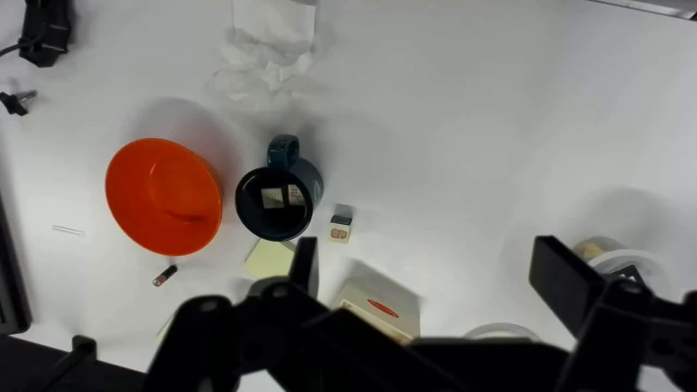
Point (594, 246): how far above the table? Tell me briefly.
Its height is 0.016 m.
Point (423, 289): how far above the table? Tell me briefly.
It's 0.000 m up.
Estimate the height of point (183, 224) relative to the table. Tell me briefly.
Its height is 0.020 m.
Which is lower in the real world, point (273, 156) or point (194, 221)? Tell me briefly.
Point (194, 221) is lower.
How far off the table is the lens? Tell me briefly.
It's 0.557 m up.
